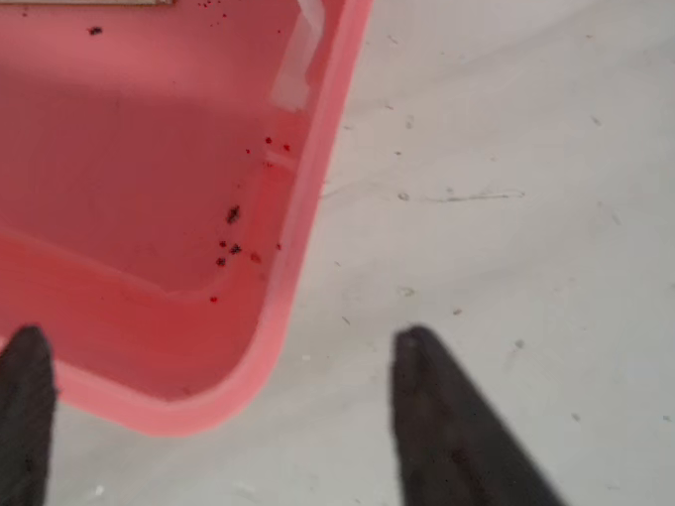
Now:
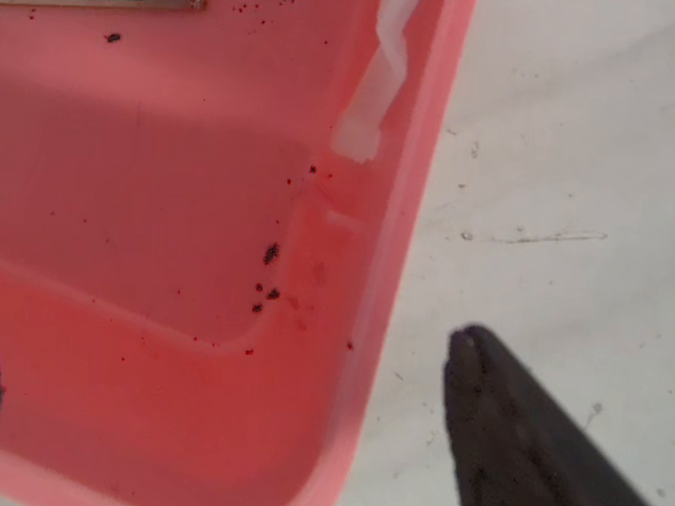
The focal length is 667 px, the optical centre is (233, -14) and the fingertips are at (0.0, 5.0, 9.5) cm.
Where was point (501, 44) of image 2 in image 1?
[429, 29]
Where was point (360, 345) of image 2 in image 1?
[286, 245]
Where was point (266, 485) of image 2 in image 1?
[214, 369]
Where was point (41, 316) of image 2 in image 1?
[34, 269]
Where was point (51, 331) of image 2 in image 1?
[43, 281]
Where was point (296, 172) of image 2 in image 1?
[254, 143]
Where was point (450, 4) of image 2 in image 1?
out of view
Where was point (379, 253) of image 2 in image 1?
[300, 177]
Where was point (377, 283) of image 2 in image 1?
[299, 199]
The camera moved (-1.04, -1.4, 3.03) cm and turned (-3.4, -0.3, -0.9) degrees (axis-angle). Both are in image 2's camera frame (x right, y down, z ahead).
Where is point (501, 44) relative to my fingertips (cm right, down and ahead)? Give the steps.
In image 1: (429, 29)
Lens distortion: small
Without the rotation = (429, 29) rotated by (3.4, 0.3, 0.9) degrees = (432, -8)
Disparity in x = 432 - 501 = -69 px
Pixels from centre = 432 - 233 = 199 px
Depth = (focal length * move right - pixels from centre * move ahead) / disparity = (667 * (-1.04) - 199 * 3.03) / (-69) = (-693.68 - 602.97) / (-69) = -1296.65 / (-69) = 18.8 cm
Right of the camera = (x - centre x) * depth / focal length = (501 - 233) * 18.8 / 667 = 7.6 cm
Down from the camera = (y - centre y) * depth / focal length = (44 - (-14)) * 18.8 / 667 = 1.6 cm
Offset = (right, down, depth) - fingertips = (7.6, 1.6, 18.8) - (0.0, 5.0, 9.5) = (7.6, -3.4, 9.3) cm
Is that point where the fingertips would close? no
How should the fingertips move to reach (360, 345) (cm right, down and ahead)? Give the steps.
In image 1: (286, 245)
Lens distortion: small
Without the rotation = (286, 245) rotated by (3.4, 0.3, 0.9) degrees = (285, 201)
Disparity in y = 201 - 345 = -144 px
Pixels from centre = 201 - (-14) = 215 px
Depth = (focal length * move down - pixels from centre * move ahead) / disparity = (667 * (-1.4) - 215 * 3.03) / (-144) = (-933.8 - 651.45) / (-144) = -1585.25 / (-144) = 11.0 cm
Right of the camera ≈ 2.1 cm
Down from the camera ≈ 5.5 cm
Offset = (right, down, depth) - fingertips = (2.1, 5.5, 11.0) - (0.0, 5.0, 9.5) = (2.1, 0.5, 1.5) cm
Is that point where the fingertips would close? maybe
